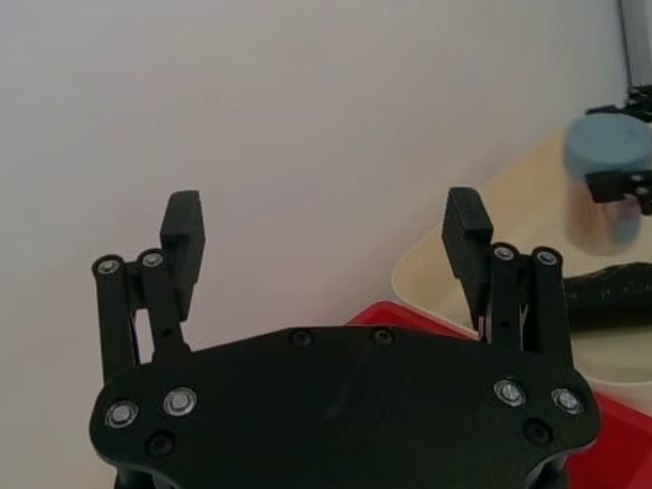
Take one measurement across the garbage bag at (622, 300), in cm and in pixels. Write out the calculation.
Real span ≈ 5.0 cm
Endpoints: (619, 265), (625, 327)
Apparent span = sqrt((625 - 619)^2 + (327 - 265)^2) = 62 px
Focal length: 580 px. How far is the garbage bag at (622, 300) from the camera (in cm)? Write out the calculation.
Distance from the camera = focal length * real span / apparent span = 580 * 5.0 / 62 = 46.8 cm
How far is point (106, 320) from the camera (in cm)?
13.9
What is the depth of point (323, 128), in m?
0.533
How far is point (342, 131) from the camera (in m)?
0.546
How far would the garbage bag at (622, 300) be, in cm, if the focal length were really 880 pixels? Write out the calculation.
Distance from the camera = focal length * real span / apparent span = 880 * 5.0 / 62 = 71.0 cm
